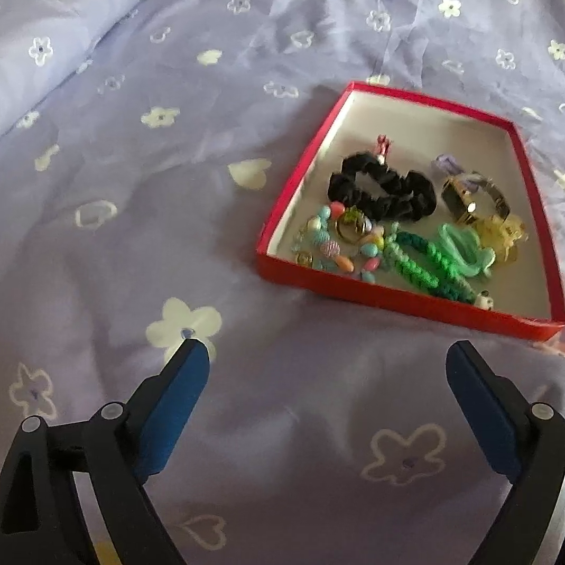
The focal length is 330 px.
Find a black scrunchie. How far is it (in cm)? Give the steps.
Position in the image: (411, 199)
Endpoints: (335, 172), (433, 211)
Size in pixels = √((433 - 335)² + (211 - 172)²) = 105 px
True size ≈ 8.5 cm
Depth = focal length × true size / size in pixels = 330 × 8.5 / 105 = 26.7 cm
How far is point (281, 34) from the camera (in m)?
0.420
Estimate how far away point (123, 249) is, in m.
0.197
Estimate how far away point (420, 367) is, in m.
0.154
